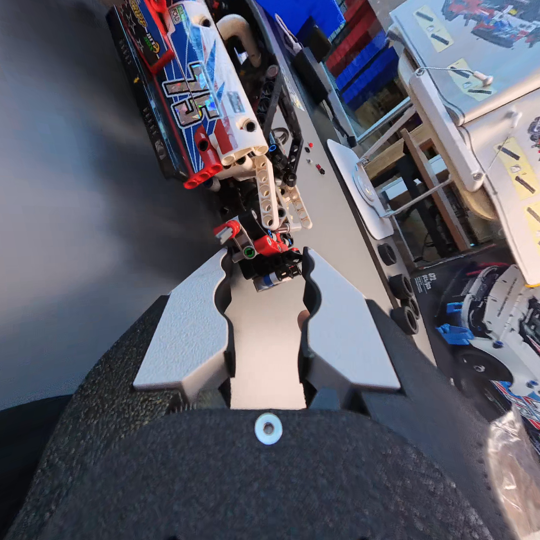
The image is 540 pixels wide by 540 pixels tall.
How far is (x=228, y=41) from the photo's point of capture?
0.409 ft

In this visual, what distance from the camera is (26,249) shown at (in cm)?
10.4

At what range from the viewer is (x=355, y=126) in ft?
12.956

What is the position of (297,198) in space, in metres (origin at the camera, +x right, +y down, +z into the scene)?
(0.020, -0.052, 0.163)

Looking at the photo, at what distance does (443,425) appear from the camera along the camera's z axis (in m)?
0.054

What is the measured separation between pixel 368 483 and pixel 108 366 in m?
0.071

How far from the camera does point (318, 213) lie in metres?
0.315

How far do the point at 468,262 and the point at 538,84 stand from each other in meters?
0.266

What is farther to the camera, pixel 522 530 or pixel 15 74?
pixel 522 530

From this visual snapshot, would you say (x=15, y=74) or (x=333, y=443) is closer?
(x=333, y=443)

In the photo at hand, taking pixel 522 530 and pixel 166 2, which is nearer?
pixel 166 2

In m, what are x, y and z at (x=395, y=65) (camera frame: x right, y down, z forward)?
(2.012, -3.276, 3.622)

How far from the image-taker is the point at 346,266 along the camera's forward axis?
0.314m

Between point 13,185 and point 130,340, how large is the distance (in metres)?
0.107

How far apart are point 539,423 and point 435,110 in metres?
0.469

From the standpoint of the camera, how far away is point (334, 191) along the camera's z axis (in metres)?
0.383

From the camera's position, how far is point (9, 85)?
12.3 cm
